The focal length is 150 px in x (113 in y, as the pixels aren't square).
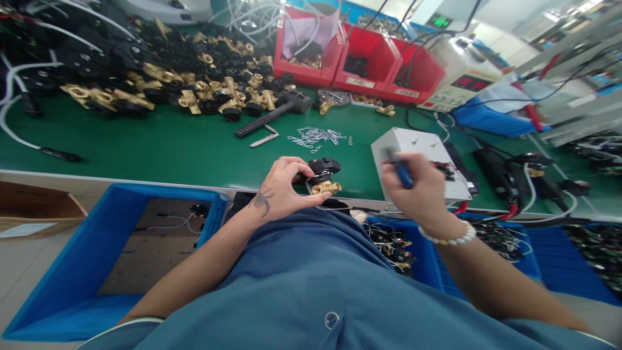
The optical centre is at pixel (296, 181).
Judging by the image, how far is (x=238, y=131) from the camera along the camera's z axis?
0.990ft

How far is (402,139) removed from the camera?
0.312m

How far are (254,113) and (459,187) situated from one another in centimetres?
45.2

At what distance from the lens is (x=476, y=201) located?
1.454 feet

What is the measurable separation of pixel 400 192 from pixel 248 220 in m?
0.194

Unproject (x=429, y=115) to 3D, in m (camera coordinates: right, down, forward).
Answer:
(0.449, -0.294, 0.517)

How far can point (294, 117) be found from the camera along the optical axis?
1.241ft

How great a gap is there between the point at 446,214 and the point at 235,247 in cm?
26.9

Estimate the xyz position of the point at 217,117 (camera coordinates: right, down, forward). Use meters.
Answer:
(-0.167, -0.179, 0.326)

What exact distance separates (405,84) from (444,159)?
41.1 centimetres

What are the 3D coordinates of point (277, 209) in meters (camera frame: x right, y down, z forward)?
(-0.024, 0.049, 0.198)

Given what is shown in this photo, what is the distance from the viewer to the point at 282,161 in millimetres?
227

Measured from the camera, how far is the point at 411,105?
52.0 cm

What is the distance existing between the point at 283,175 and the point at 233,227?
4.31 inches

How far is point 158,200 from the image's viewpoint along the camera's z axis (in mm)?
831

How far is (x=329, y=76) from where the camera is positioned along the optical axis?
0.404m

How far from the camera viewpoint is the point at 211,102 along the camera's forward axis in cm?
31.5
